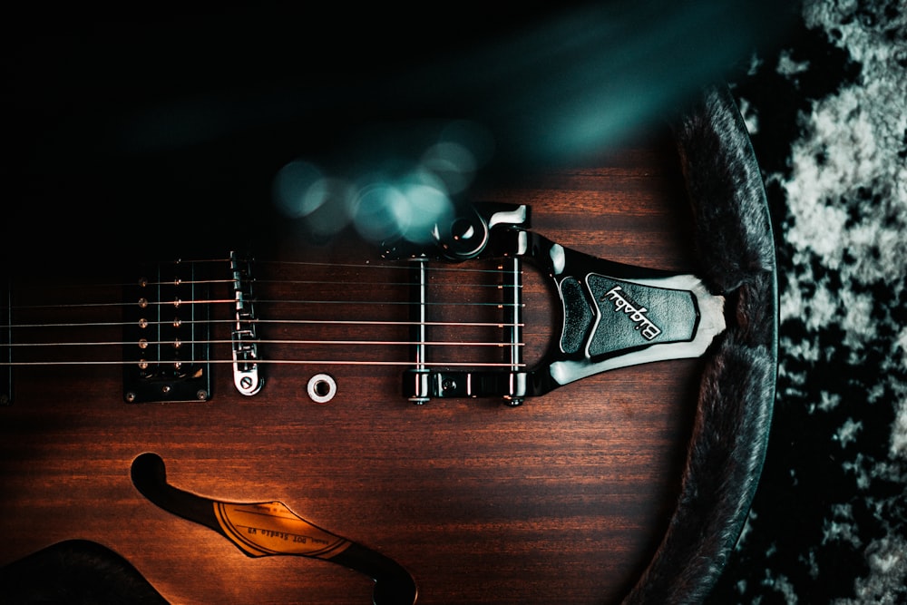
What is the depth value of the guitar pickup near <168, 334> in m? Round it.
0.39 meters

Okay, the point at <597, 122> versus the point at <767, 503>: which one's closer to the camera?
The point at <597, 122>

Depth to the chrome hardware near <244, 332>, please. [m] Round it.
0.37 meters

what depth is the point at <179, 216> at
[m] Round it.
0.39 meters

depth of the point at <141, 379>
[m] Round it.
0.38 meters

